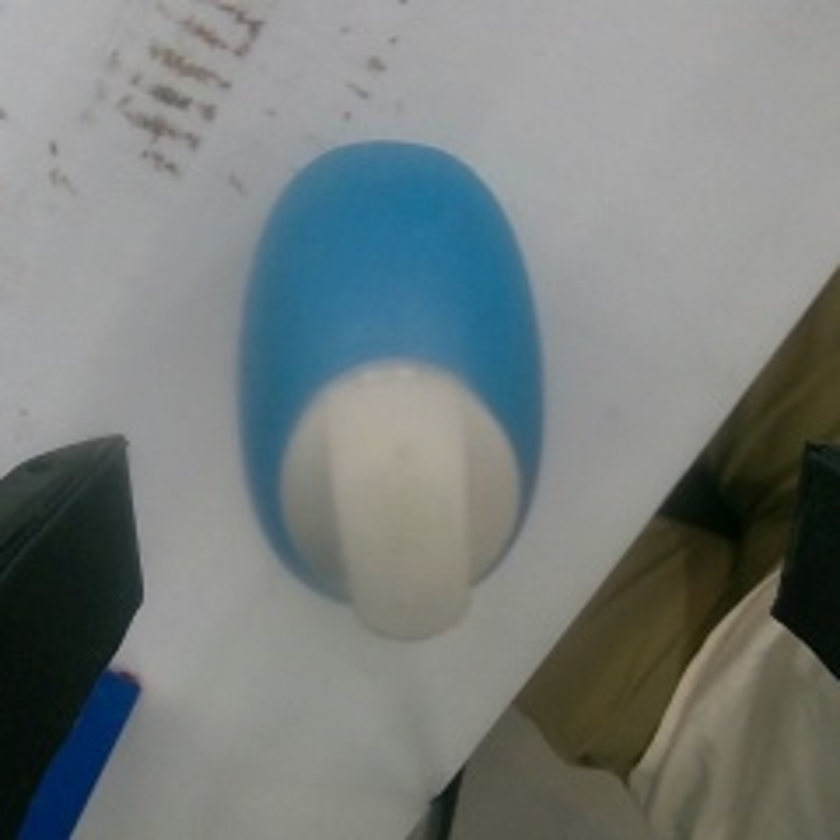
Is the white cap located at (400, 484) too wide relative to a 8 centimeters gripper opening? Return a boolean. false
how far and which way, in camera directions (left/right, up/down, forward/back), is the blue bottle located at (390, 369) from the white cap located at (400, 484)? left 0.1 centimeters, up 1.5 centimeters and forward 1.1 centimeters
